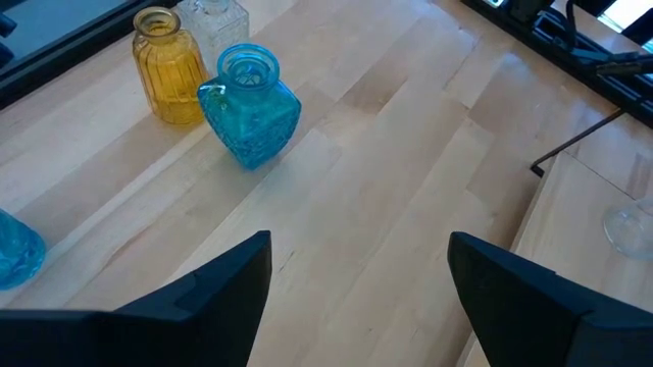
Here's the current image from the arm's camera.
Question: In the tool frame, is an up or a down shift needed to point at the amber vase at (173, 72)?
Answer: up

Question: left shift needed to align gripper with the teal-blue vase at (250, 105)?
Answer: Yes.

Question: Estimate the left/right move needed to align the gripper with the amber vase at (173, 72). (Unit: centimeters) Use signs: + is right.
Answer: -15.2

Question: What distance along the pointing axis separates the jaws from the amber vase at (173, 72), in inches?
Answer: 8.6

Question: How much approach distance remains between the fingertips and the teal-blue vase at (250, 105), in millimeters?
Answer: 177

